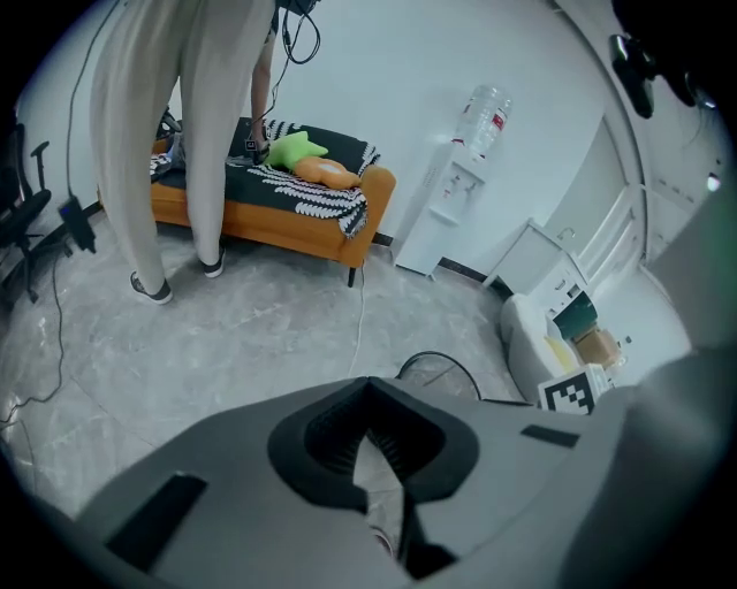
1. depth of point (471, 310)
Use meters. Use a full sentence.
The estimated depth of point (471, 310) from the camera is 1.148 m.
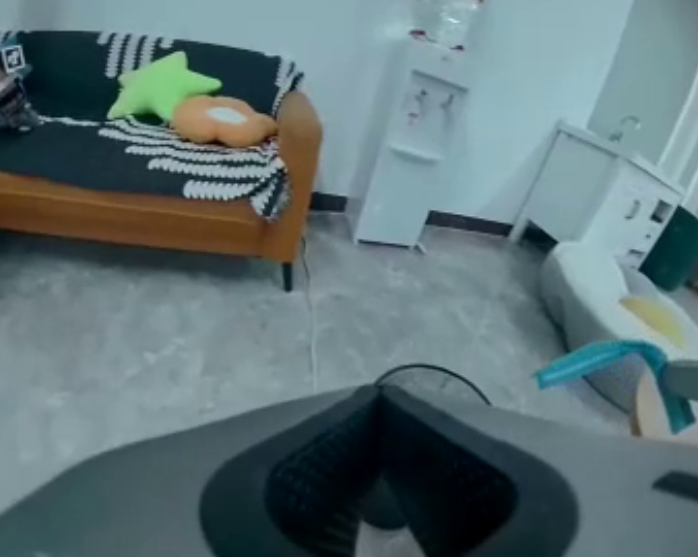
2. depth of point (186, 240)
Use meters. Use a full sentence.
The estimated depth of point (186, 240) from the camera is 0.737 m.
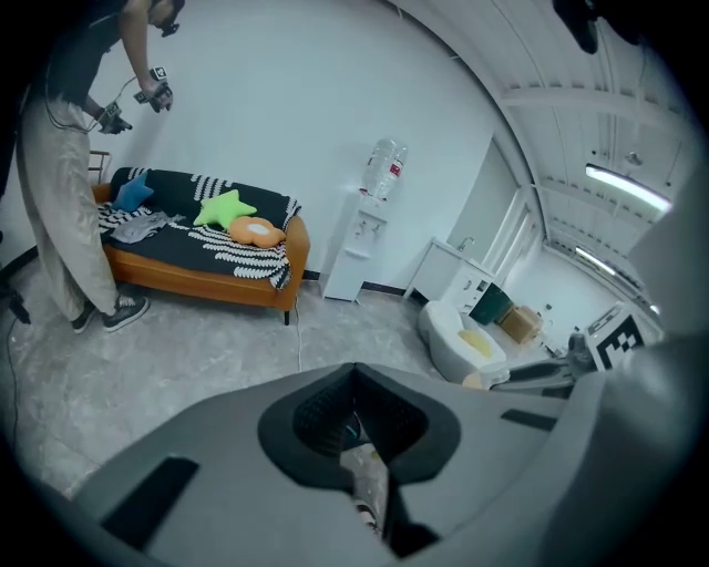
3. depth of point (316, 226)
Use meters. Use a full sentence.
The estimated depth of point (316, 226) from the camera is 1.271 m.
